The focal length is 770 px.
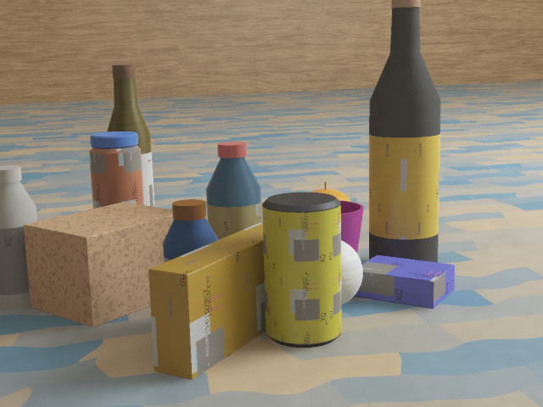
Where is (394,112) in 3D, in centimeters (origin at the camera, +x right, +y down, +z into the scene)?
(12.9, -9.5, 81.0)

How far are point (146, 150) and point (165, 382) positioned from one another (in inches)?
19.01

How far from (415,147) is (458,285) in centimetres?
15.0

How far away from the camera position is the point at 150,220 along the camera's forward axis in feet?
2.444

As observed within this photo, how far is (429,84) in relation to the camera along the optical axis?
81.8 centimetres

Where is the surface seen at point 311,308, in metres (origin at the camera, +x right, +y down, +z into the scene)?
(0.033, 0.086, 0.635)

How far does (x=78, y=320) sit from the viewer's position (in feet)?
2.337

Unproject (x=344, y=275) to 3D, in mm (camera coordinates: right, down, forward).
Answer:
(67, 66, 712)

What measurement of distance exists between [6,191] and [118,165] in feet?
0.576

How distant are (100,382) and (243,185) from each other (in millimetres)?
269

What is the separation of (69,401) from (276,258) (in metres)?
0.198

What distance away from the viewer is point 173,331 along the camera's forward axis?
585 mm

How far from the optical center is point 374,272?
2.492ft

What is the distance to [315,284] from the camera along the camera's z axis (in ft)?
2.073

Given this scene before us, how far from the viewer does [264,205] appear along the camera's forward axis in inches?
25.28

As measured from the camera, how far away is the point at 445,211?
115.1 centimetres

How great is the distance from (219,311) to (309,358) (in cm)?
8.3

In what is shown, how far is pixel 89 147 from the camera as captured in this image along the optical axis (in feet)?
6.679
